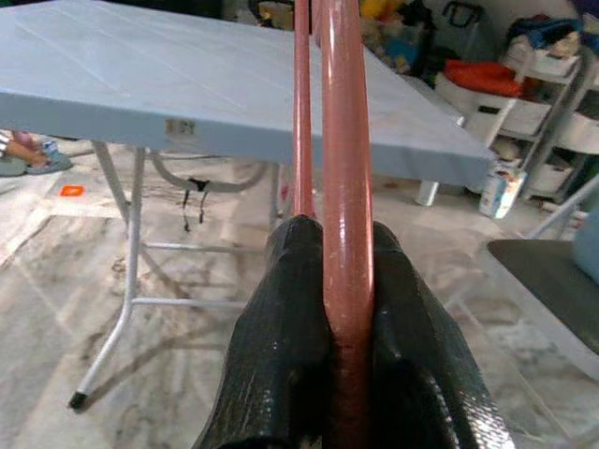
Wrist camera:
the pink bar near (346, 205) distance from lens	0.066 meters.
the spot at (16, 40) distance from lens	0.523 meters.
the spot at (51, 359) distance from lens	0.928 meters.
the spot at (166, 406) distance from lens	0.882 meters.
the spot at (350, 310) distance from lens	0.061 meters.
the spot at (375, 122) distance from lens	0.497 meters.
